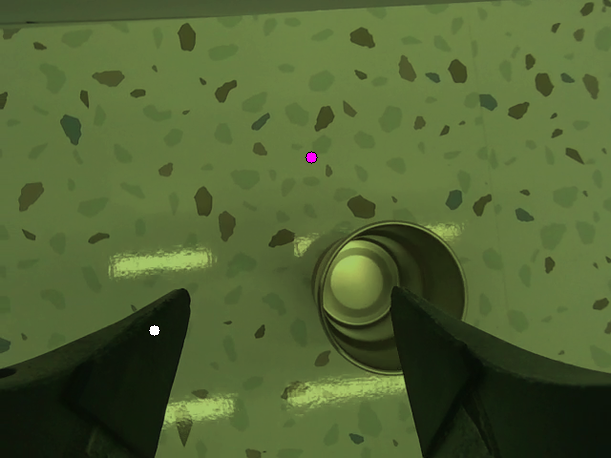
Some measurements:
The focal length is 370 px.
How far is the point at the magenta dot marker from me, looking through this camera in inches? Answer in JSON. {"result_in": 10.6}
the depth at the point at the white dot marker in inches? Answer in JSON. {"result_in": 4.4}
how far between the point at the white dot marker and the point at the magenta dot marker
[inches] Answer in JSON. {"result_in": 7.3}
